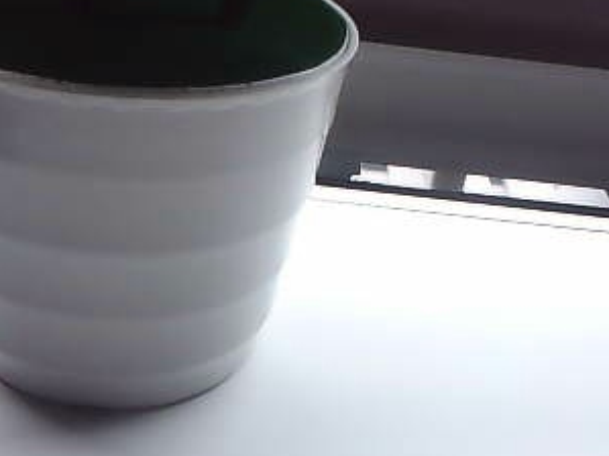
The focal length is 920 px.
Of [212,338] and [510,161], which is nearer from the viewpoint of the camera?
[212,338]

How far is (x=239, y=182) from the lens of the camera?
0.293 metres

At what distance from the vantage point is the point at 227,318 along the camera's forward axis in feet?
1.098

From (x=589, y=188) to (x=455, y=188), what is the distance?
8.7 cm

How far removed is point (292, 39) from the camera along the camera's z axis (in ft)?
1.134

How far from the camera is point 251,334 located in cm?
35.9

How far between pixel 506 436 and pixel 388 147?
26.0cm

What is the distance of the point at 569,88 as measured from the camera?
58.5cm

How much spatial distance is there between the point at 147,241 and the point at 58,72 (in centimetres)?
6.9

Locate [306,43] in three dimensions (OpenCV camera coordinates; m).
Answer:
(0.001, -0.069, 0.343)

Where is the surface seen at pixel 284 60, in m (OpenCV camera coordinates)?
(-0.008, -0.062, 0.339)

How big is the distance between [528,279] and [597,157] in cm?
17.7

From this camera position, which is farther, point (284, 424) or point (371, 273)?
point (371, 273)

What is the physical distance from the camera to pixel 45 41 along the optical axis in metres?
0.322

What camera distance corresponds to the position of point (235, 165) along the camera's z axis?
0.941ft

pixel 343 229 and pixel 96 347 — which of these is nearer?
pixel 96 347

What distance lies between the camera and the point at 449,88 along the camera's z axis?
0.586m
